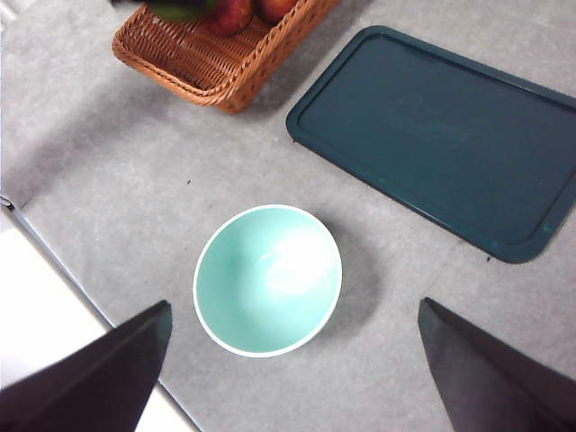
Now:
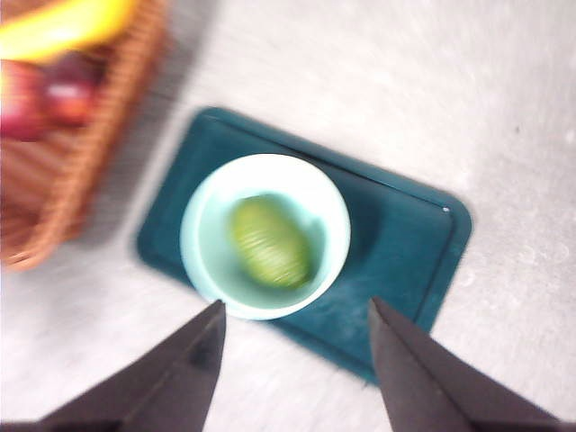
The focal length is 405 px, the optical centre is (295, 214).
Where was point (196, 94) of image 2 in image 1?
[366, 20]
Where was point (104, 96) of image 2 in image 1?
out of view
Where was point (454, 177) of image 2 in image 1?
out of view
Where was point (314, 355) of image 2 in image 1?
[440, 229]
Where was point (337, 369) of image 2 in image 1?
[458, 241]
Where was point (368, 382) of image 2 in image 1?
[494, 259]
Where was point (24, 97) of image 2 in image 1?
out of view
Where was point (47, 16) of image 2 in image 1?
out of view
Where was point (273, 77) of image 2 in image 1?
[438, 13]
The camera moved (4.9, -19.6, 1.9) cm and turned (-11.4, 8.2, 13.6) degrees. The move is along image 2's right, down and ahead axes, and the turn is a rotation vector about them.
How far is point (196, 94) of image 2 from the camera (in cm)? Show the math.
Same point in image 1: (366, 20)
Lens distortion: small
With the camera's turn undone = (366, 20) rotated by (11.4, -8.2, -13.6) degrees = (250, -95)
Shift in y = -95 - 94 = -189 px
Pixels from centre = -95 - 214 = -309 px
Depth = (focal length * move down - pixels from centre * move ahead) / shift = (405 * (-19.6) - (-309) * 1.9) / (-189) = (-7938 - (-587.1)) / (-189) = -7350.9 / (-189) = 38.9 cm
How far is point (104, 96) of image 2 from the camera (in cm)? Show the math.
Same point in image 1: out of view, so can't triangulate
Depth by eye ~ 33.2 cm
